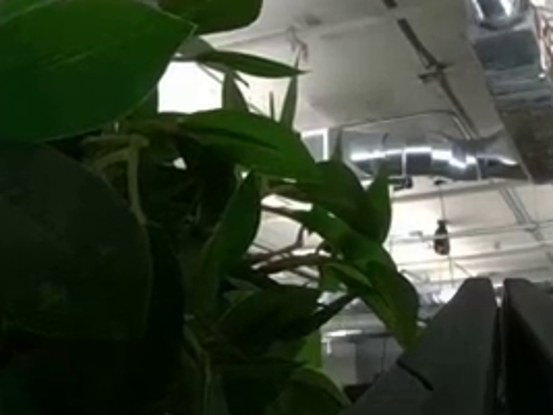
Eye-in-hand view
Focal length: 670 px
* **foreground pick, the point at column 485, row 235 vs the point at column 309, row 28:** the point at column 309, row 28
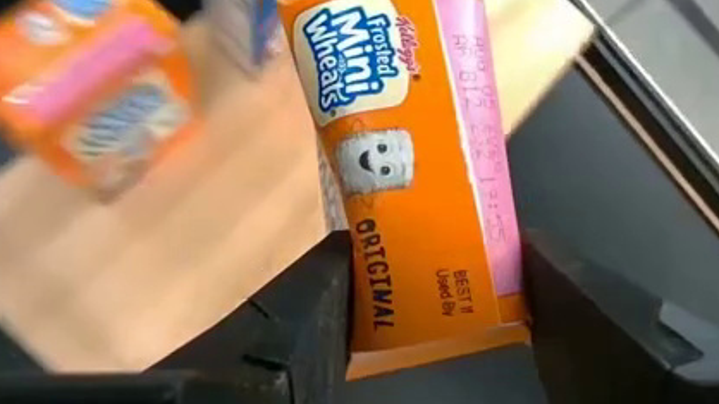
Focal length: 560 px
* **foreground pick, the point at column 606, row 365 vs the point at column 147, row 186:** the point at column 606, row 365
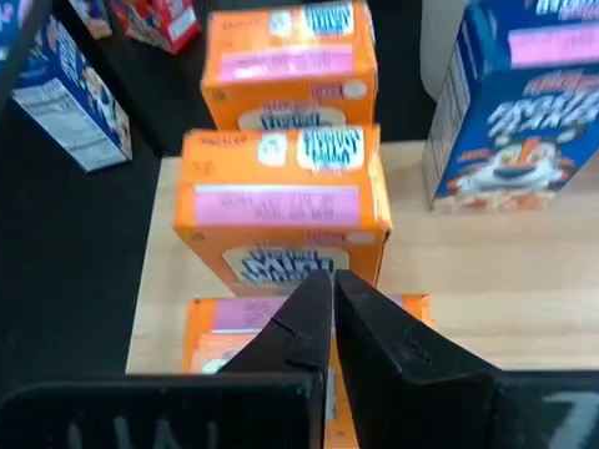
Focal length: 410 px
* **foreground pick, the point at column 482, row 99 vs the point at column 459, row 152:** the point at column 482, row 99
